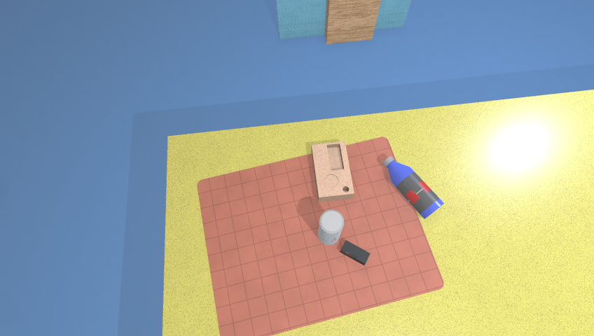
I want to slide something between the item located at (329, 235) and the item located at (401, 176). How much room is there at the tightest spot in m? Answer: Around 0.180 m
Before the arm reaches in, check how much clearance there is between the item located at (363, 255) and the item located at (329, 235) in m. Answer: Around 0.017 m
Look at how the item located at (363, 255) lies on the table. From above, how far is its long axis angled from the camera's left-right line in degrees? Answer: Around 30°
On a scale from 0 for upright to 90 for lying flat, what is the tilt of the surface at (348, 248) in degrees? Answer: Around 90°
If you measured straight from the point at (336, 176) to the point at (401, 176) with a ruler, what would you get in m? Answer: Around 0.160 m
